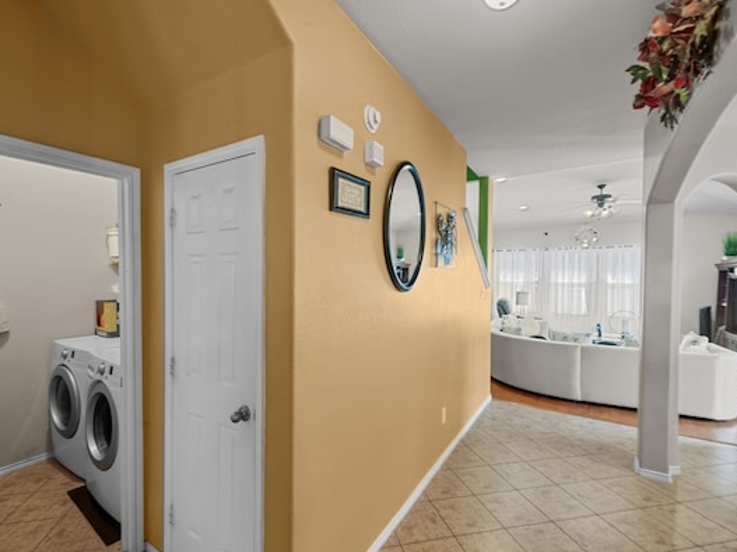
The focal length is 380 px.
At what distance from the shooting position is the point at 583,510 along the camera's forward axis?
2.31 metres

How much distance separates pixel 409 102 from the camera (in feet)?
7.36

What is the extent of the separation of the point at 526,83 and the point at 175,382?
8.11 feet

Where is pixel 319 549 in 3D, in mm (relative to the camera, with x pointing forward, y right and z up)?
(1481, -195, -1082)

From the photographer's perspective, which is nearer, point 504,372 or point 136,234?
point 136,234

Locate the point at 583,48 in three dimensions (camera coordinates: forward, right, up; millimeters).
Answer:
(1924, 1045, 1109)

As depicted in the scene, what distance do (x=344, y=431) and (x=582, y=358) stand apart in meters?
3.68

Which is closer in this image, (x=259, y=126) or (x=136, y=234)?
(x=259, y=126)

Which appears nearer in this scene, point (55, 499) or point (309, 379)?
point (309, 379)

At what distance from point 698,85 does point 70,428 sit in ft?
12.8

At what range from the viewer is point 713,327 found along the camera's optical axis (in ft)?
20.9

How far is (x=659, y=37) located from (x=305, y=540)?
2340 mm

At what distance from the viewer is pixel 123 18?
1478 mm

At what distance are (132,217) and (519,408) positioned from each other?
3.98 m

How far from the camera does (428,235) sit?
8.34 feet

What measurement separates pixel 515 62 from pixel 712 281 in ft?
23.6

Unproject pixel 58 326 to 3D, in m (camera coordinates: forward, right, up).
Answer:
(2.88, -2.42, -0.39)

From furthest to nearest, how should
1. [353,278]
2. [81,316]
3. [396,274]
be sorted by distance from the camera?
[81,316], [396,274], [353,278]

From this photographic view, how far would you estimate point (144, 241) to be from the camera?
6.10 feet

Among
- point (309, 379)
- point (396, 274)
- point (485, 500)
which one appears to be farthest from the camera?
point (485, 500)

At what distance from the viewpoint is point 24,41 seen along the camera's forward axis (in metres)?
1.46

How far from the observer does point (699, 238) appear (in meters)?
6.94

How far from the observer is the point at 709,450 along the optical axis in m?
3.18
